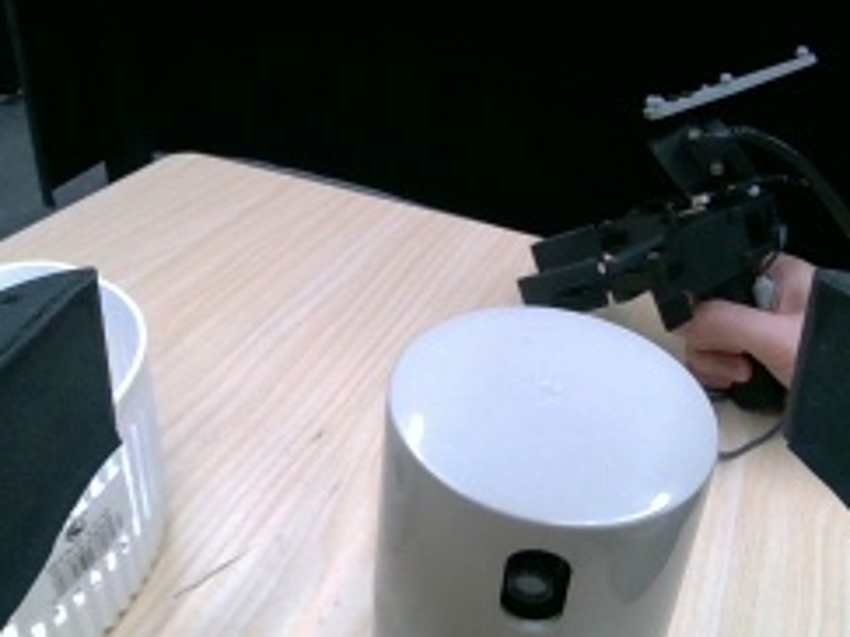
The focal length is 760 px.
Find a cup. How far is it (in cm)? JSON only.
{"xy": [540, 491], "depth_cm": 11.3}
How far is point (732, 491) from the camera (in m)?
0.351
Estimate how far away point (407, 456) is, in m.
0.123
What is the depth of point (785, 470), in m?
0.363
